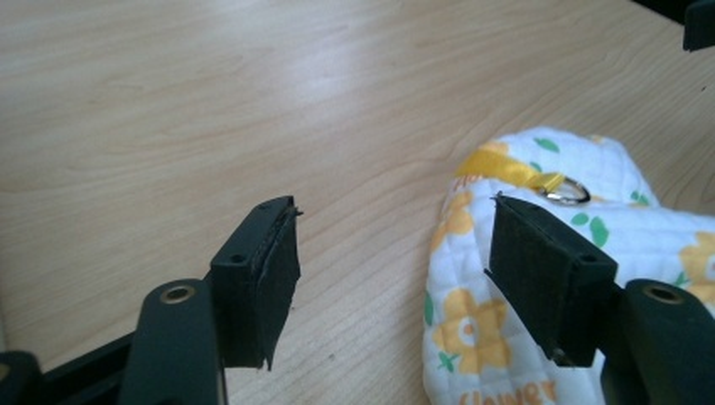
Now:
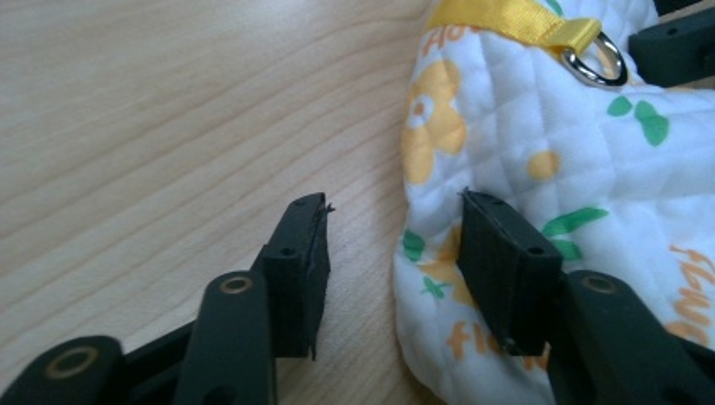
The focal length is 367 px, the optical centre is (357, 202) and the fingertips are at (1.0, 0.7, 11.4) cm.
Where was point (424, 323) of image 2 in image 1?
[441, 393]
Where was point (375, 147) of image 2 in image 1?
[414, 256]
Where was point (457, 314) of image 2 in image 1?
[464, 386]
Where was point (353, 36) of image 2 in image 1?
[401, 172]
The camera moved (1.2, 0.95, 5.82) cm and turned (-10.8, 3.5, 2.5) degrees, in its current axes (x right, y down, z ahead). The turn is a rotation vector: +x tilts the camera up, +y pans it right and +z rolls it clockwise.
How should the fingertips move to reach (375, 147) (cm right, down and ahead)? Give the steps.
In image 1: (414, 256)
Lens distortion: small
With the camera's turn undone = (414, 256) rotated by (10.8, -3.5, -2.5) degrees = (392, 184)
Parallax in y = 184 − 147 = 37 px
Pixels from centre = 184 − 202 = -18 px
Depth = (focal length × move down − pixels from centre × move ahead) / parallax = (367 × 0.95 − (-18) × 5.82) / 37 = (348.65 − (-104.76)) / 37 = 453.41 / 37 = 12.3 cm
Right of the camera = (x − centre x) × depth / focal length = (375 − 357) × 12.3 / 367 = 0.6 cm
Down from the camera = (y − centre y) × depth / focal length = (147 − 202) × 12.3 / 367 = -1.8 cm
From the fingertips = (right, down, depth) − fingertips = (0.6, -1.8, 12.3) − (1.0, 0.7, 11.4) = (-0.4, -2.5, 0.9) cm
Between the fingers? no
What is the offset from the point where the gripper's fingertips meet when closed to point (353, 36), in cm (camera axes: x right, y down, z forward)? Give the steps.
In image 1: (401, 172)
Lens distortion: small
With the camera's turn undone = (401, 172) rotated by (10.8, -3.5, -2.5) degrees = (377, 99)
Parallax in y = 99 − 36 = 63 px
Pixels from centre = 99 − 202 = -103 px
Depth = (focal length × move down − pixels from centre × move ahead) / parallax = (367 × 0.95 − (-103) × 5.82) / 63 = (348.65 − (-599.46)) / 63 = 948.11 / 63 = 15.0 cm
Right of the camera = (x − centre x) × depth / focal length = (353 − 357) × 15.0 / 367 = -0.2 cm
Down from the camera = (y − centre y) × depth / focal length = (36 − 202) × 15.0 / 367 = -6.8 cm
From the fingertips = (right, down, depth) − fingertips = (-0.2, -6.8, 15.0) − (1.0, 0.7, 11.4) = (-1.2, -7.5, 3.6) cm
Between the fingers? no
